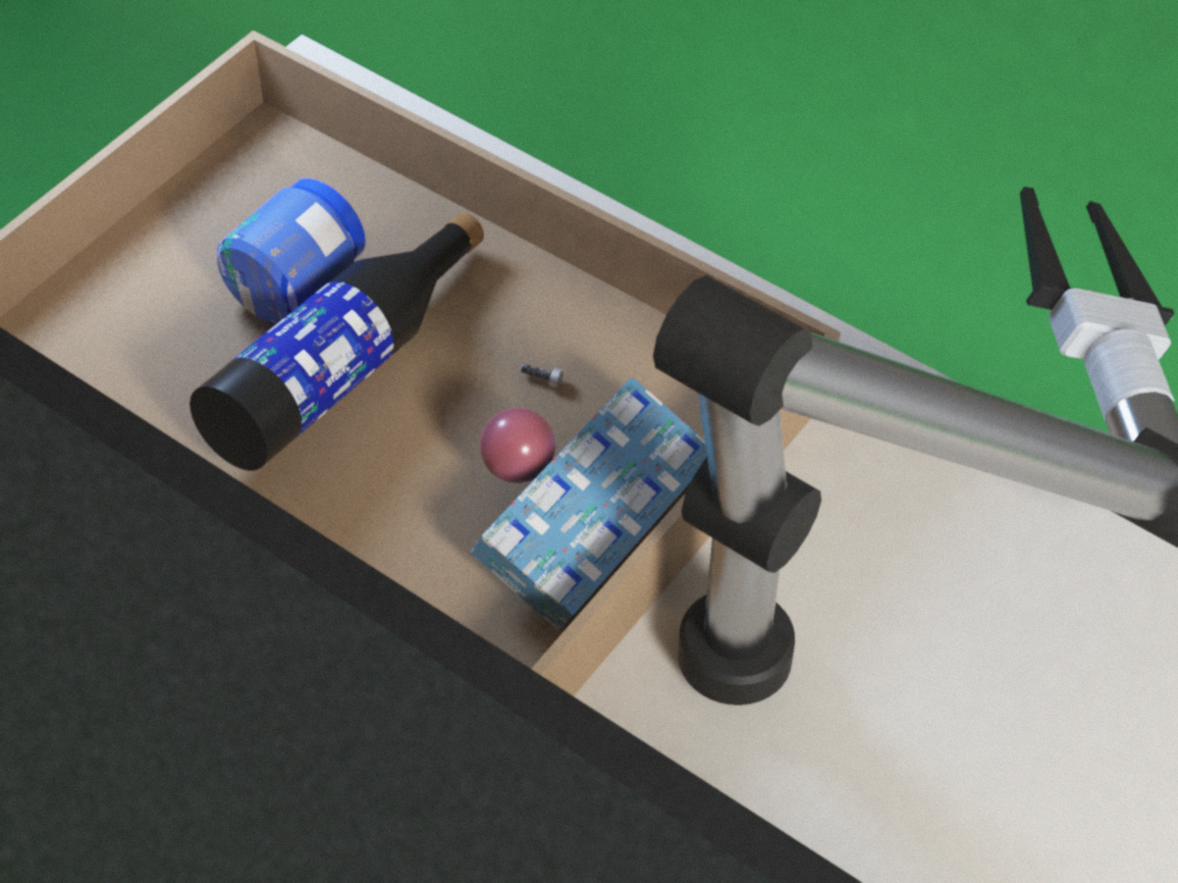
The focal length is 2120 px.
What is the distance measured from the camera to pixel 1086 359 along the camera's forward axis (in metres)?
1.517

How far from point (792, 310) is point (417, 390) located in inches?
11.94

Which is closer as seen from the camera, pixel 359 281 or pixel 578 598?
pixel 578 598

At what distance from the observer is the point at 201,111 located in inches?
71.97

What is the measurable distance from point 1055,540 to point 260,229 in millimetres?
663

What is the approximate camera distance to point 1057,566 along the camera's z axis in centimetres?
158.4

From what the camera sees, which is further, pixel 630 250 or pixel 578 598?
pixel 630 250

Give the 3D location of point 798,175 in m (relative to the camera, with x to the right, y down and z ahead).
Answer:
(0.282, -0.358, 2.848)

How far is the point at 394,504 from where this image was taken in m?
1.613

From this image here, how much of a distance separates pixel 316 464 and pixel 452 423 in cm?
11.1

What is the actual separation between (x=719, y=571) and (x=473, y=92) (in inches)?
64.91

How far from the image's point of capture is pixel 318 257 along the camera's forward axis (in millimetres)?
1689

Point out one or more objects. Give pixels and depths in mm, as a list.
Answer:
- bottle [324, 348]: 1605 mm
- bolt [544, 375]: 1683 mm

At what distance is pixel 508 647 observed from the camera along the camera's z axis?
153.2 centimetres

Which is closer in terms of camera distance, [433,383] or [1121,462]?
[1121,462]

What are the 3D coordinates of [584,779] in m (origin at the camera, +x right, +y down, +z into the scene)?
(-0.002, 0.131, 0.822)

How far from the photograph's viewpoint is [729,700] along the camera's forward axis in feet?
4.908

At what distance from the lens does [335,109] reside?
1836 millimetres
